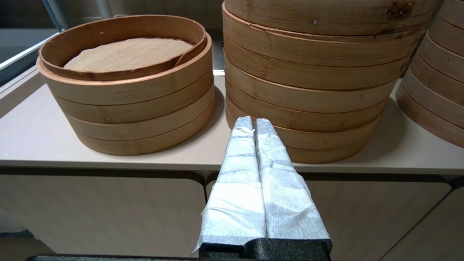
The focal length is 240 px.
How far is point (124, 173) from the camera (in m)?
0.414
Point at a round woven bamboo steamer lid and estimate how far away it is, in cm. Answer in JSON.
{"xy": [340, 17], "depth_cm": 23.2}
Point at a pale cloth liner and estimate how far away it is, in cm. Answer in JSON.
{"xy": [137, 53], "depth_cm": 45.5}
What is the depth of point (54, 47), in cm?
40.4
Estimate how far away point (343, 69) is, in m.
0.266
